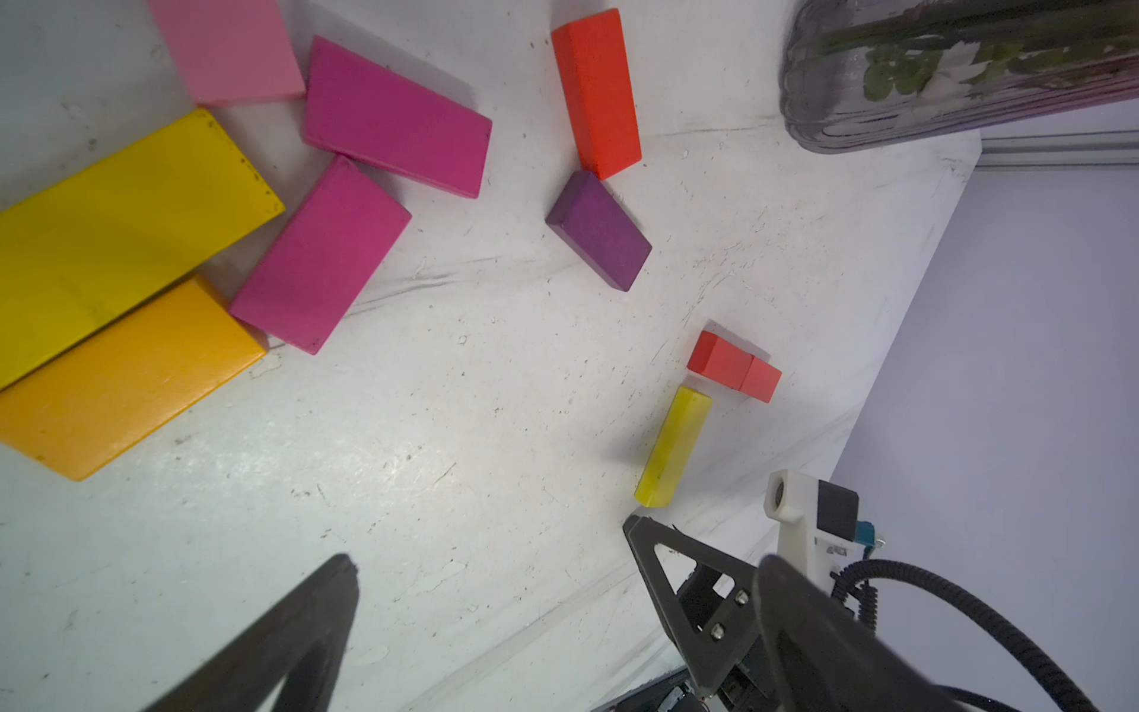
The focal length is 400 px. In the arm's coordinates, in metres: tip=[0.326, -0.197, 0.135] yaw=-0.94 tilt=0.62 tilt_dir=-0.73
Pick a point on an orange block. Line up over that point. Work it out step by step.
Orange block: at (129, 375)
Where the gripper would land: (417, 395)
Gap right in the picture ≈ -0.083 m
Gap up in the picture ≈ 0.034 m
Picture right, in the arm's axes = (cos(yaw), sin(yaw)) = (cos(-0.94), sin(-0.94)) = (0.590, -0.808)
Picture up, in the arm's axes = (-sin(yaw), cos(yaw)) = (0.808, 0.590)
Move = gap right · picture right + gap up · picture up = -0.083 · (0.590, -0.808) + 0.034 · (0.808, 0.590) = (-0.021, 0.087) m
New position = tip + move = (0.326, -0.197) + (-0.021, 0.087) = (0.305, -0.110) m
Length of the move = √((-0.021)² + 0.087²) = 0.089 m
Lined up before the move (within 0.02 m)? 0.089 ≥ 0.02, so no
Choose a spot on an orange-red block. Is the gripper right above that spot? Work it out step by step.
Orange-red block: at (595, 92)
Where the gripper would land: (417, 395)
Gap right in the picture ≈ 0.086 m
Gap up in the picture ≈ 0.120 m
Picture right, in the arm's axes = (cos(yaw), sin(yaw)) = (cos(-0.94), sin(-0.94)) = (0.590, -0.808)
Picture up, in the arm's axes = (-sin(yaw), cos(yaw)) = (0.808, 0.590)
Move = gap right · picture right + gap up · picture up = 0.086 · (0.590, -0.808) + 0.120 · (0.808, 0.590) = (0.148, 0.001) m
New position = tip + move = (0.326, -0.197) + (0.148, 0.001) = (0.474, -0.196) m
Length of the move = √(0.148² + 0.001²) = 0.148 m
Lined up (within 0.02 m)? 0.148 ≥ 0.02, so no
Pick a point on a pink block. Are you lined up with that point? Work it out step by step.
Pink block: at (227, 49)
Where the gripper would land: (417, 395)
Gap right in the picture ≈ -0.042 m
Gap up in the picture ≈ 0.116 m
Picture right, in the arm's axes = (cos(yaw), sin(yaw)) = (cos(-0.94), sin(-0.94)) = (0.590, -0.808)
Picture up, in the arm's axes = (-sin(yaw), cos(yaw)) = (0.808, 0.590)
Move = gap right · picture right + gap up · picture up = -0.042 · (0.590, -0.808) + 0.116 · (0.808, 0.590) = (0.069, 0.102) m
New position = tip + move = (0.326, -0.197) + (0.069, 0.102) = (0.395, -0.095) m
Length of the move = √(0.069² + 0.102²) = 0.123 m
Lined up (within 0.02 m)? 0.123 ≥ 0.02, so no
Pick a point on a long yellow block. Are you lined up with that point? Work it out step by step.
Long yellow block: at (675, 444)
Where the gripper would land: (417, 395)
Gap right in the picture ≈ 0.175 m
Gap up in the picture ≈ -0.082 m
Picture right, in the arm's axes = (cos(yaw), sin(yaw)) = (cos(-0.94), sin(-0.94)) = (0.590, -0.808)
Picture up, in the arm's axes = (-sin(yaw), cos(yaw)) = (0.808, 0.590)
Move = gap right · picture right + gap up · picture up = 0.175 · (0.590, -0.808) + (-0.082) · (0.808, 0.590) = (0.037, -0.190) m
New position = tip + move = (0.326, -0.197) + (0.037, -0.190) = (0.363, -0.387) m
Length of the move = √(0.037² + (-0.190)²) = 0.194 m
Lined up (within 0.02 m)? 0.194 ≥ 0.02, so no
